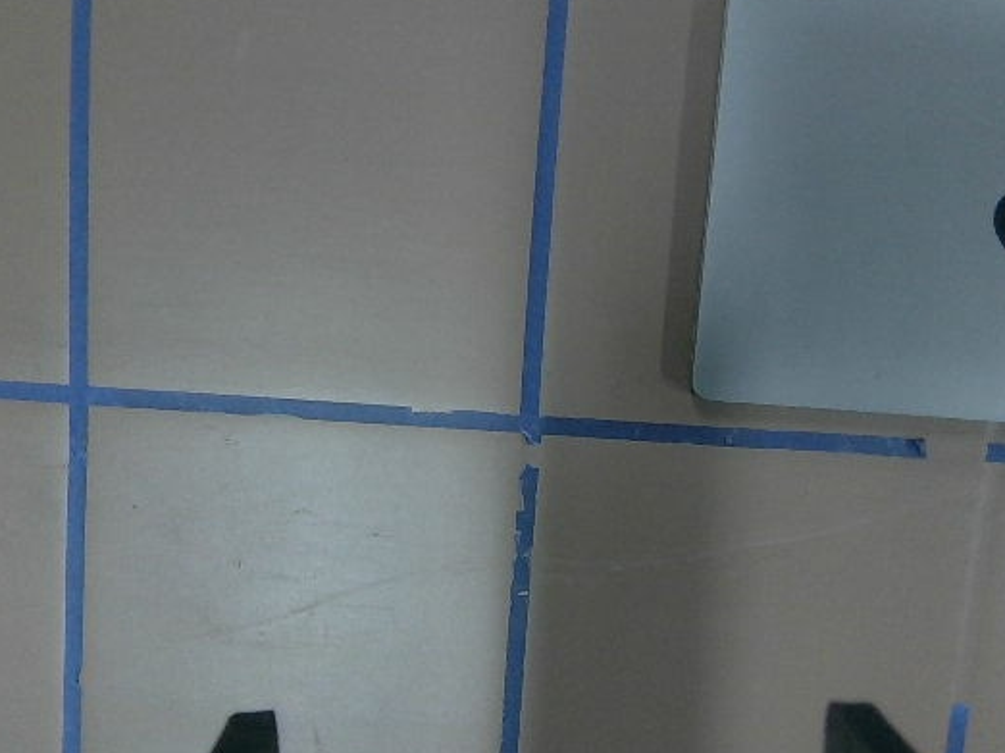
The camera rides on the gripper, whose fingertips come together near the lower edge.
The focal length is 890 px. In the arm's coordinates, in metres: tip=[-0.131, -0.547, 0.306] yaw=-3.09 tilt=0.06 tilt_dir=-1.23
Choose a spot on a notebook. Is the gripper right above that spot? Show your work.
Notebook: pixel (896, 193)
Spot straight below the gripper: (514, 478)
Error right in the image ~ 0.191 m
Error up in the image ~ 0.141 m
Image right, in the arm's axes = (cos(yaw), sin(yaw)) = (cos(-3.09), sin(-3.09)) = (-0.999, -0.052)
Image up, in the arm's axes = (-sin(yaw), cos(yaw)) = (0.052, -0.999)
Move = error right * image right + error up * image up = 0.191 * (-0.999, -0.052) + 0.141 * (0.052, -0.999) = (-0.183, -0.151) m
New position = tip + move = (-0.131, -0.547) + (-0.183, -0.151) = (-0.314, -0.698) m
Distance to move = sqrt((-0.183)**2 + (-0.151)**2) = 0.237 m
Lined up (within 0.02 m)? 0.237 >= 0.02, so no
